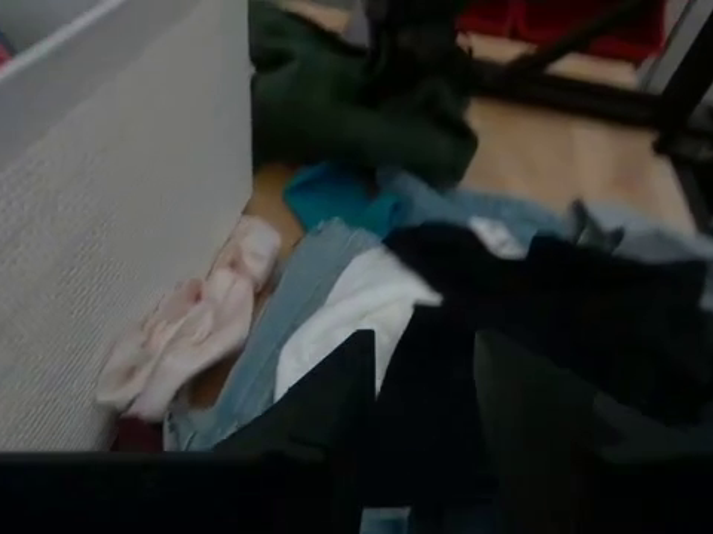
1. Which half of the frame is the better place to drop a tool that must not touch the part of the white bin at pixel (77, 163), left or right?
Right
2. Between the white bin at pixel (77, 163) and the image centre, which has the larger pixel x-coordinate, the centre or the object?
The centre
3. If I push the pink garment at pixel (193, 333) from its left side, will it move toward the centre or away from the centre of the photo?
Toward the centre
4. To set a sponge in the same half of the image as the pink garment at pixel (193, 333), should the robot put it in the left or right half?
Left
